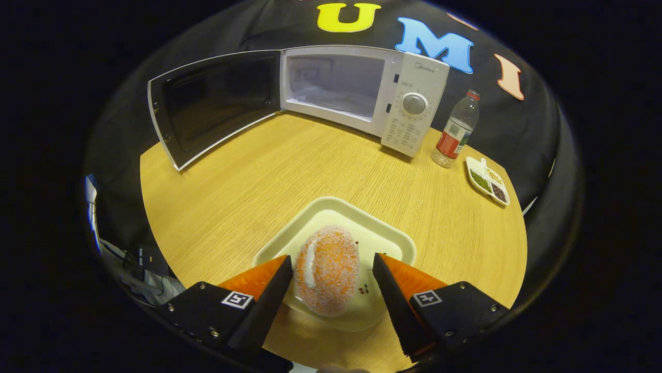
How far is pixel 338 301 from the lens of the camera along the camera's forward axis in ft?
0.360

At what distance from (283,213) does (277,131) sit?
0.827 feet

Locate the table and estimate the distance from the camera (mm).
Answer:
(248, 181), 247 mm

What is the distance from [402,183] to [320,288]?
0.242 meters

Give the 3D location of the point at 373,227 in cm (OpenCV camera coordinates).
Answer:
(5.4, 5.6, 20.8)

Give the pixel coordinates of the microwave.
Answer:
[361,88]

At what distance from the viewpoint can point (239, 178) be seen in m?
0.249

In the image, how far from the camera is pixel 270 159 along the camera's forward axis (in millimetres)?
289

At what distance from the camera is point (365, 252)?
188 millimetres

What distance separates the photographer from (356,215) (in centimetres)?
21.5

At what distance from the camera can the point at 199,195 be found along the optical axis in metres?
0.214

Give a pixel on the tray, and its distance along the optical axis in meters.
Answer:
(382, 239), 0.202 meters

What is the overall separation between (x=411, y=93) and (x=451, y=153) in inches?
7.29

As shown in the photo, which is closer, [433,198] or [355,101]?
[433,198]

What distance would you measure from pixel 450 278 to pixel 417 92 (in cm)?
33.7

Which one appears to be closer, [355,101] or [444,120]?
[355,101]

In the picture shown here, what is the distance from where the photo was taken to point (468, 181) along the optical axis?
31.0 centimetres

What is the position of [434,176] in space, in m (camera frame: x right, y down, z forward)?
(0.219, -0.033, 0.307)

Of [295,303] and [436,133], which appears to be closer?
[295,303]

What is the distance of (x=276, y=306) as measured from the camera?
0.087 metres
